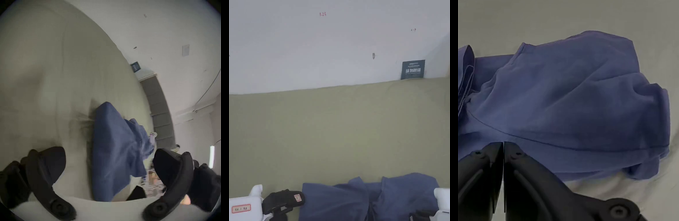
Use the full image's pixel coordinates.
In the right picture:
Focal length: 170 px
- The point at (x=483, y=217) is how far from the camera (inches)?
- roughly 3.0 in
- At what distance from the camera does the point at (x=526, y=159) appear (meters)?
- roughly 0.086 m
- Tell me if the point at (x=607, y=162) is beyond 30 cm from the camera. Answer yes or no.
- no
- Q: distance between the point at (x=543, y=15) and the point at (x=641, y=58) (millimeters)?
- roughly 188 mm
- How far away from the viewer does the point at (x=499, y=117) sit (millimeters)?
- roughly 169 mm
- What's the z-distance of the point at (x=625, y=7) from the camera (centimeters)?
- roughly 27.9 cm
